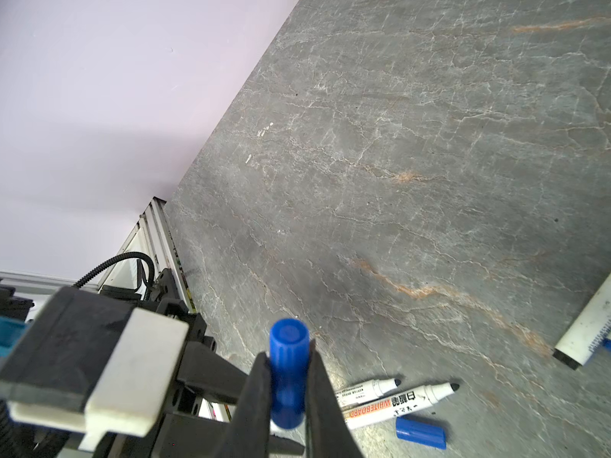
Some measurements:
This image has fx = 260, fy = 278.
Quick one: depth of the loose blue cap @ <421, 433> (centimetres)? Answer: 21.2 centimetres.
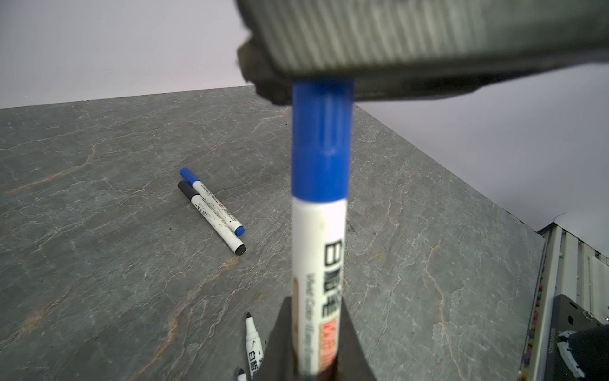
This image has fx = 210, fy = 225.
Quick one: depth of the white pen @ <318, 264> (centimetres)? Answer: 4.9 centimetres.
